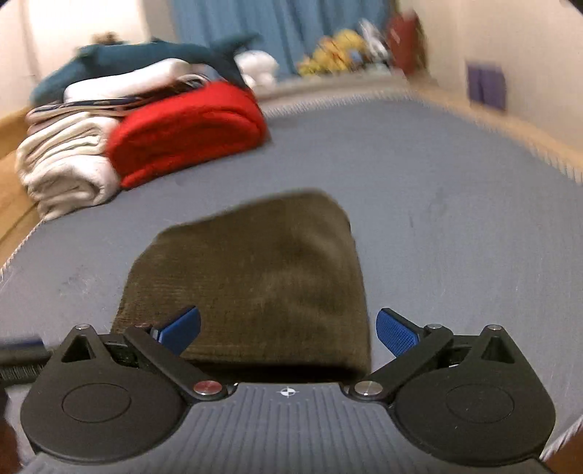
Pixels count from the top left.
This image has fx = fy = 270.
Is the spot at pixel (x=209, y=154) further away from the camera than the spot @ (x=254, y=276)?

yes

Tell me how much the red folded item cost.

Can't tell from the photo

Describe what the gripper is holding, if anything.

The gripper's jaws are open and don't appear to be holding anything.

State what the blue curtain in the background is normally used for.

Covering a window

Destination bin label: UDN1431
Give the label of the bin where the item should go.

UDN1431

